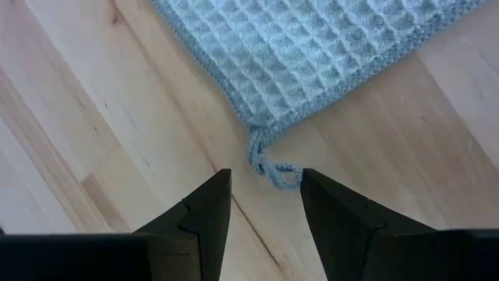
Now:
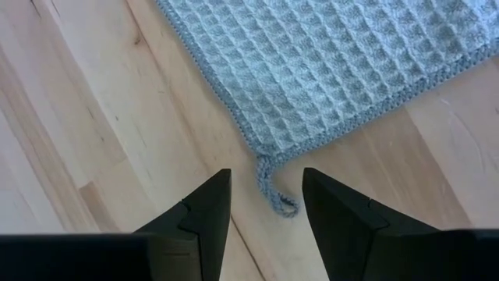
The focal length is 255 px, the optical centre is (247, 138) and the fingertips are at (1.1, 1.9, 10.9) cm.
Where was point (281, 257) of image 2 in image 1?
[288, 235]
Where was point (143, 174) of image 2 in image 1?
[139, 161]
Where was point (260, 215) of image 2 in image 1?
[260, 192]
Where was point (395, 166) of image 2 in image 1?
[410, 124]
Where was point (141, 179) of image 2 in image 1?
[138, 166]
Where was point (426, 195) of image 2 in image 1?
[449, 155]
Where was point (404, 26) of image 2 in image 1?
out of view
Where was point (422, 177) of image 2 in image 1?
[443, 135]
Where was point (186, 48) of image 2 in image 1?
[164, 18]
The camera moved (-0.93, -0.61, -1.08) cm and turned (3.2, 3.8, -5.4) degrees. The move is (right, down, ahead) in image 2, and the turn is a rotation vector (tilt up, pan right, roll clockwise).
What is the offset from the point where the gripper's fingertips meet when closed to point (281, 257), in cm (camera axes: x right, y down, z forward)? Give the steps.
Match in image 1: (288, 235)
Lens distortion: small
Without the rotation = (288, 235) rotated by (-3.2, -3.8, 5.4) degrees = (261, 254)
Shift in x = 261 - 281 = -20 px
Pixels from centre = 261 - 247 = 14 px
Depth = (focal length * move right - pixels from centre * move ahead) / shift = (255 * (-0.93) - 14 * (-1.08)) / (-20) = (-237.15 - (-15.12)) / (-20) = -222.03 / (-20) = 11.1 cm
Right of the camera = (x - centre x) * depth / focal length = (281 - 247) * 11.1 / 255 = 1.5 cm
Down from the camera = (y - centre y) * depth / focal length = (257 - 138) * 11.1 / 255 = 5.2 cm
Offset = (right, down, depth) - fingertips = (1.5, 5.2, 11.1) - (1.1, 1.9, 10.9) = (0.4, 3.3, 0.2) cm
Between the fingers? no
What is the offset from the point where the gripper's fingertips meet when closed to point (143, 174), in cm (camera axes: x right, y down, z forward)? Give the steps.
Match in image 1: (139, 161)
Lens distortion: small
Without the rotation = (139, 161) rotated by (-3.2, -3.8, 5.4) degrees = (115, 165)
Shift in x = 115 - 143 = -28 px
Pixels from centre = 115 - 247 = -132 px
Depth = (focal length * move right - pixels from centre * move ahead) / shift = (255 * (-0.93) - (-132) * (-1.08)) / (-28) = (-237.15 - 142.56) / (-28) = -379.71 / (-28) = 13.6 cm
Right of the camera = (x - centre x) * depth / focal length = (143 - 247) * 13.6 / 255 = -5.5 cm
Down from the camera = (y - centre y) * depth / focal length = (174 - 138) * 13.6 / 255 = 1.9 cm
Offset = (right, down, depth) - fingertips = (-5.5, 1.9, 13.6) - (1.1, 1.9, 10.9) = (-6.6, 0.0, 2.7) cm
Between the fingers? no
